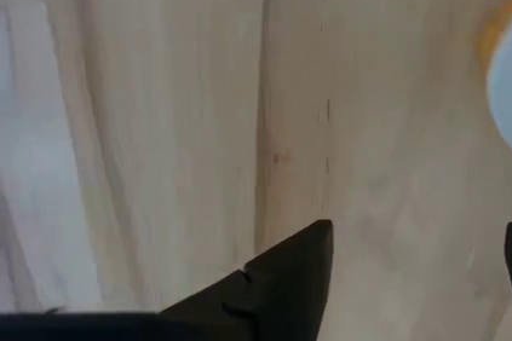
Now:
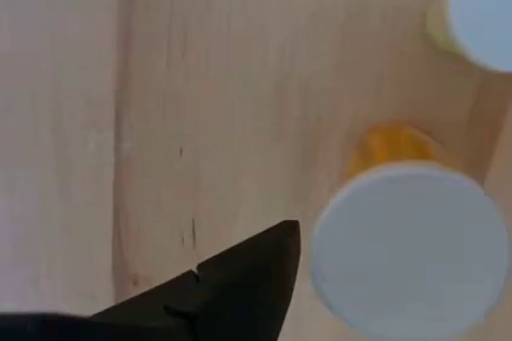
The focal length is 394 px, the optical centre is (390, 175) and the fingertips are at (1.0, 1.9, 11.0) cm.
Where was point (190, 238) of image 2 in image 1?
[325, 114]
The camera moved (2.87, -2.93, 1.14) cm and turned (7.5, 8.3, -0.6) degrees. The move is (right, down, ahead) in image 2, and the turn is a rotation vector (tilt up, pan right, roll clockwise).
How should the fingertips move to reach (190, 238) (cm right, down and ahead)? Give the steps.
Match in image 1: (325, 114)
Lens distortion: small
Without the rotation = (325, 114) rotated by (-7.5, -8.3, 0.6) degrees = (266, 164)
Disparity in x = 266 - 190 = 76 px
Pixels from centre = 266 - 390 = -124 px
Depth = (focal length * move right - pixels from centre * move ahead) / disparity = (394 * 2.87 - (-124) * 1.14) / 76 = (1130.78 - (-141.36)) / 76 = 1272.14 / 76 = 16.7 cm
Right of the camera = (x - centre x) * depth / focal length = (190 - 390) * 16.7 / 394 = -8.5 cm
Down from the camera = (y - centre y) * depth / focal length = (238 - 175) * 16.7 / 394 = 2.7 cm
Offset = (right, down, depth) - fingertips = (-8.5, 2.7, 16.7) - (1.0, 1.9, 11.0) = (-9.5, 0.8, 5.7) cm
Is that point where the fingertips would close? no
